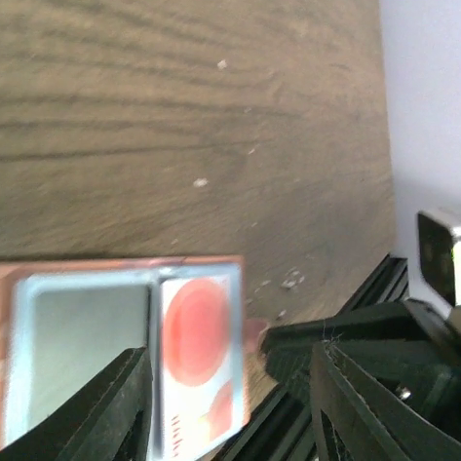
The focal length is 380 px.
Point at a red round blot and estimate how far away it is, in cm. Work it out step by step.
Pixel: (196, 326)
Endpoints: (195, 280), (195, 385)
Size in the image = 385 - 280 = 105 px
Actual size ~ 5.3 cm
Depth = focal length * actual size / size in the image = 380 * 5.3 / 105 = 19.2 cm
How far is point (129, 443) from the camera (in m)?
0.08
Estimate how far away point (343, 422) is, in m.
0.07
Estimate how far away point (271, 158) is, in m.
0.28
